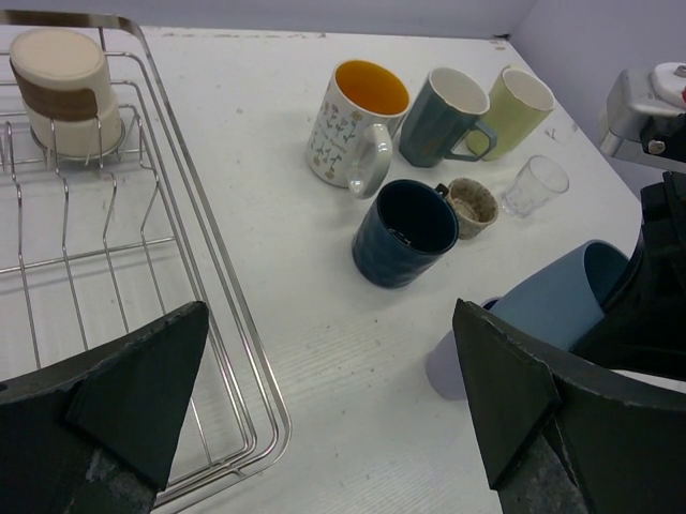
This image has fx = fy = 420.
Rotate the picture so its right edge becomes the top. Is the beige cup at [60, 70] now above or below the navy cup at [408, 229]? below
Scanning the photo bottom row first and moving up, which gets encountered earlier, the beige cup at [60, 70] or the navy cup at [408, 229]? the navy cup
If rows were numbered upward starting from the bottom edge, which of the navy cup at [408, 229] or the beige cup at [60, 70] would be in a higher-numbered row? the beige cup
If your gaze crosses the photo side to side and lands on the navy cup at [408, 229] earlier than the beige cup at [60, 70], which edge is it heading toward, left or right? left
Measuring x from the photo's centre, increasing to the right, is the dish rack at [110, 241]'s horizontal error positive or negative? negative
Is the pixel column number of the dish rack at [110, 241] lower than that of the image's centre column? yes
